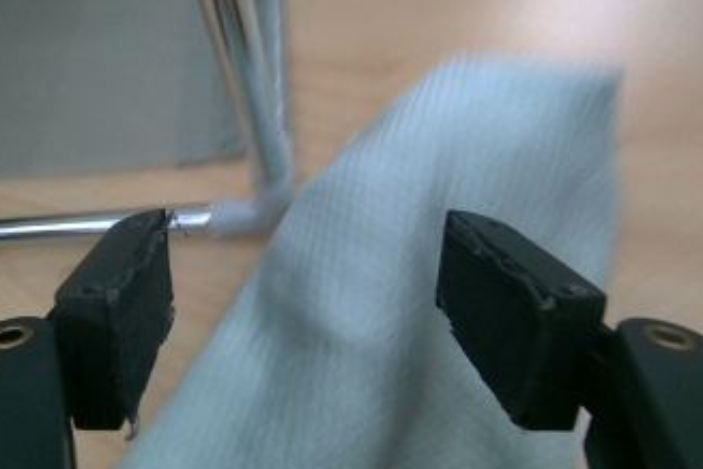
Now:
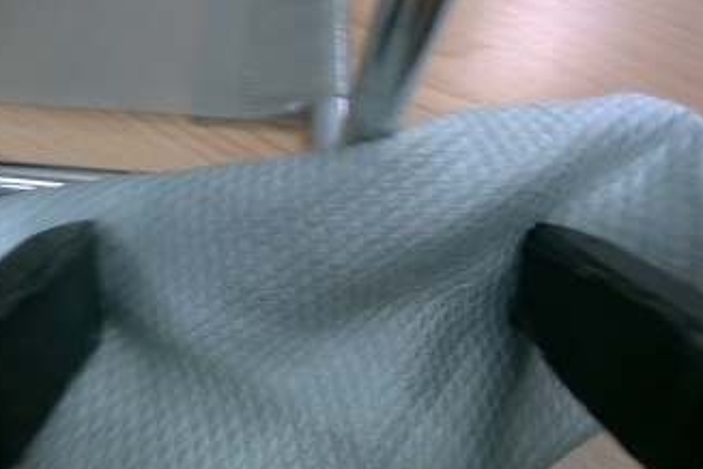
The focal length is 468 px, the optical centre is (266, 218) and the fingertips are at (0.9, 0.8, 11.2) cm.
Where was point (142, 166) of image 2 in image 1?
[148, 204]
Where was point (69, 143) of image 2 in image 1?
[102, 194]
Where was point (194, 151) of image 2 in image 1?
[183, 188]
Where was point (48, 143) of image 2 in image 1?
[88, 196]
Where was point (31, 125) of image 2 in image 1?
[76, 186]
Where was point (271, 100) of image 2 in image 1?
[226, 144]
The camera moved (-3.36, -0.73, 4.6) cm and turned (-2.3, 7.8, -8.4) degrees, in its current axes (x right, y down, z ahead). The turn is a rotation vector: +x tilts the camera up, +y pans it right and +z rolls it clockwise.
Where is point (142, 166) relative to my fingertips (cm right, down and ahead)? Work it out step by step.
In image 1: (148, 204)
Lens distortion: small
With the camera's turn undone = (148, 204) rotated by (2.3, -7.8, 8.4) degrees = (82, 161)
Shift in x = 82 − 142 = -60 px
Pixels from centre = 82 − 266 = -184 px
Depth = (focal length × move right − pixels from centre × move ahead) / shift = (468 × (-3.36) − (-184) × 4.6) / (-60) = (-1572.48 − (-846.4)) / (-60) = -726.08 / (-60) = 12.1 cm
Right of the camera = (x − centre x) × depth / focal length = (142 − 266) × 12.1 / 468 = -3.2 cm
Down from the camera = (y − centre y) × depth / focal length = (166 − 218) × 12.1 / 468 = -1.3 cm
From the fingertips = (right, down, depth) − fingertips = (-3.2, -1.3, 12.1) − (0.9, 0.8, 11.2) = (-4.1, -2.1, 0.9) cm
Between the fingers? maybe
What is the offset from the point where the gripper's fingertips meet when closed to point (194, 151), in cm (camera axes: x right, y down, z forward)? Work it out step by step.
In image 1: (183, 188)
Lens distortion: small
With the camera's turn undone = (183, 188) rotated by (2.3, -7.8, 8.4) degrees = (122, 151)
Shift in x = 122 − 194 = -72 px
Pixels from centre = 122 − 266 = -144 px
Depth = (focal length × move right − pixels from centre × move ahead) / shift = (468 × (-3.36) − (-144) × 4.6) / (-72) = (-1572.48 − (-662.4)) / (-72) = -910.08 / (-72) = 12.6 cm
Right of the camera = (x − centre x) × depth / focal length = (194 − 266) × 12.6 / 468 = -1.9 cm
Down from the camera = (y − centre y) × depth / focal length = (151 − 218) × 12.6 / 468 = -1.8 cm
From the fingertips = (right, down, depth) − fingertips = (-1.9, -1.8, 12.6) − (0.9, 0.8, 11.2) = (-2.8, -2.6, 1.4) cm
Between the fingers? no
